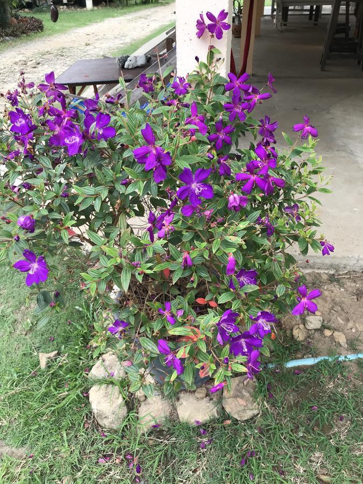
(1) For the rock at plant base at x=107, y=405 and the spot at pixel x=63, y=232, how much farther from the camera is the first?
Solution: About 0.27m.
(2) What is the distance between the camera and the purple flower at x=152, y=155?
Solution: About 1.39m.
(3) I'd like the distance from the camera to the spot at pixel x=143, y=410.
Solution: About 1.81m.
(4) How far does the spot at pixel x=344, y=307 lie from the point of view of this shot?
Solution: About 2.07m.
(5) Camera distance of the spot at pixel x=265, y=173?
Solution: About 1.49m.
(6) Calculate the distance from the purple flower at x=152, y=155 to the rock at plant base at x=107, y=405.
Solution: About 0.80m.
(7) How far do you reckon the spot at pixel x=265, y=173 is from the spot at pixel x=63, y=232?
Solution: About 0.52m.
